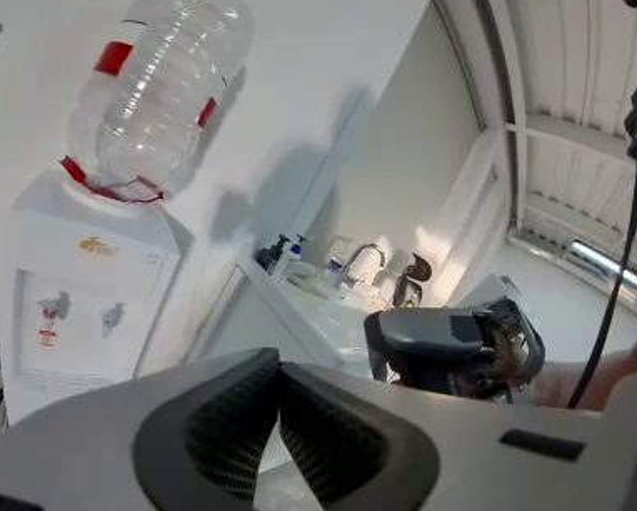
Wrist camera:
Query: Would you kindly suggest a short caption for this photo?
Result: Tilted gripper view of a washing-up corner
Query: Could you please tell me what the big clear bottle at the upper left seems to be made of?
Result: Clear plastic
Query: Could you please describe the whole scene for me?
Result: The view is tilted, with a pair of dark, ridged gripper fingers in the foreground. On the left, a large clear bottle sits upside down on a white water dispenser, and beyond it there is a counter with a curved tap and pump bottles. On the right, a hand is near a grey and black device, beneath a pale ceiling with beams and a bright strip light.
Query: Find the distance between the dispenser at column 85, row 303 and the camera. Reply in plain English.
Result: The distance from the camera to the dispenser at column 85, row 303 is 13.8 inches.
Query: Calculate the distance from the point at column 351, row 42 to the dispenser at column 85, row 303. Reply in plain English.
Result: The segment joining the point at column 351, row 42 and the dispenser at column 85, row 303 has a length of 42.3 inches.
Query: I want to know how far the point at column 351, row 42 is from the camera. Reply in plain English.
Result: The picture puts the point at column 351, row 42 at a depth of 28.3 inches.
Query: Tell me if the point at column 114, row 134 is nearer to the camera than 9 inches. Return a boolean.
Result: false
